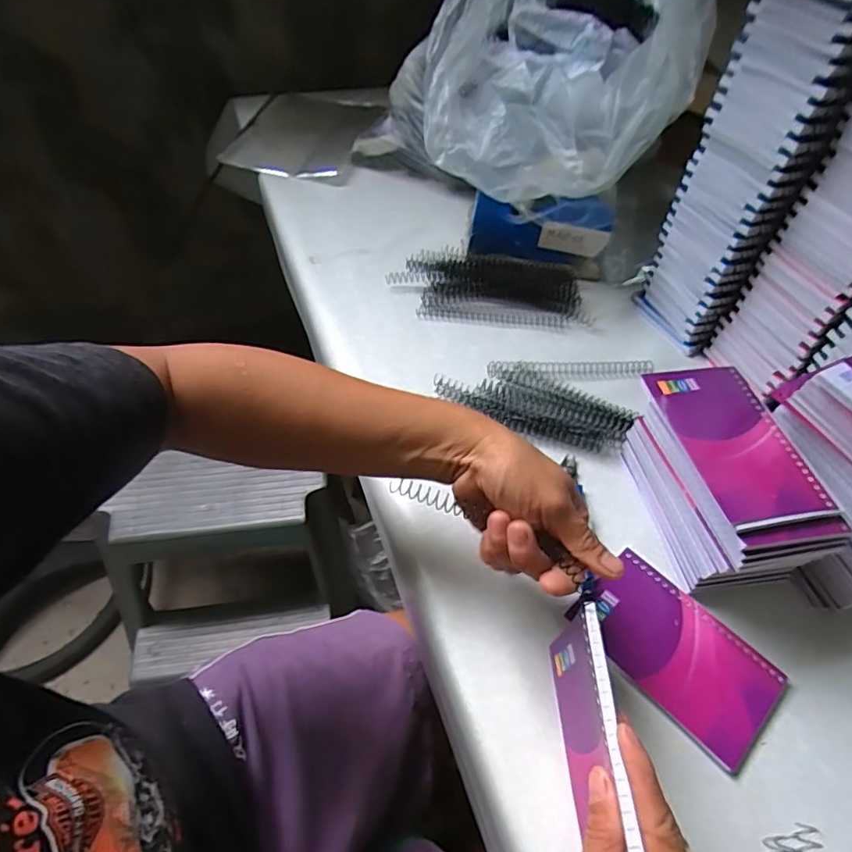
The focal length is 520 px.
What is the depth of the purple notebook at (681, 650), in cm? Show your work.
Opposite edges: (599, 588), (766, 728)
Real size ≈ 14.9 cm
Apparent size = √((766 − 599)² + (728 − 588)²) = 218 px
Depth = focal length × real size ÷ apparent size = 520 × 14.9 ÷ 218 = 35.5 cm
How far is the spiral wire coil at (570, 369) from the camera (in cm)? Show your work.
Opposite edges: (487, 371), (653, 370)
Real size ≈ 16.3 cm
Apparent size = √((653 − 487)² + (371 − 370)²) = 166 px
Depth = focal length × real size ÷ apparent size = 520 × 16.3 ÷ 166 = 51.1 cm
